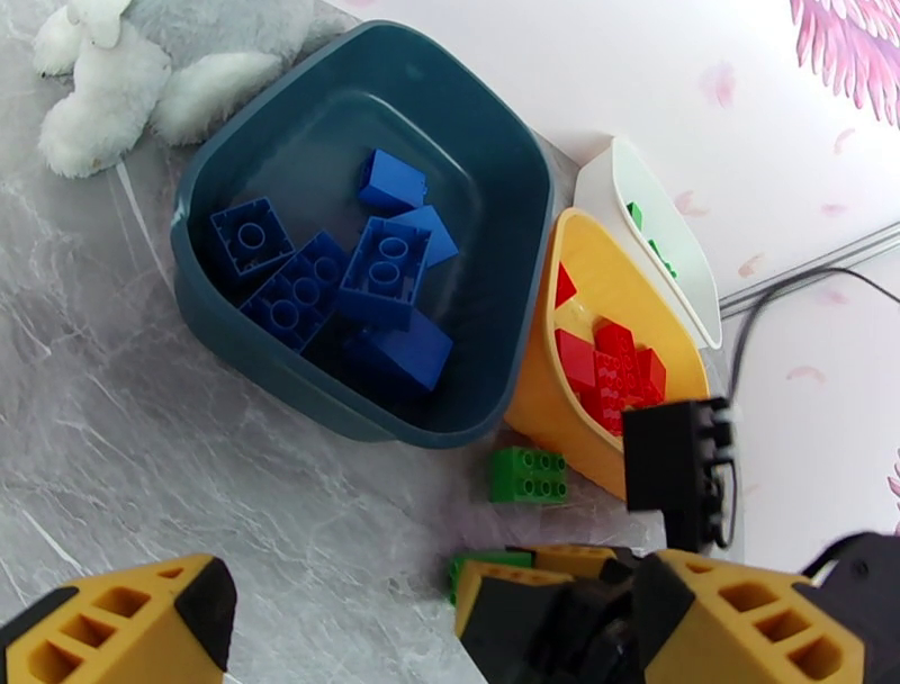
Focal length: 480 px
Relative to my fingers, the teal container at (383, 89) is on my left.
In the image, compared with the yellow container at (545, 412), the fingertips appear lower.
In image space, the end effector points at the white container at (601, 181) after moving up.
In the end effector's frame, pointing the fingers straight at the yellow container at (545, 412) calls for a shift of 2.3 inches to the right and 2.4 inches down.
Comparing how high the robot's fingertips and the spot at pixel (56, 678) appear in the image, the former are higher.
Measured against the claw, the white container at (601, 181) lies right.
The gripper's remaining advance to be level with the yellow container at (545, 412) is 6.0 inches.
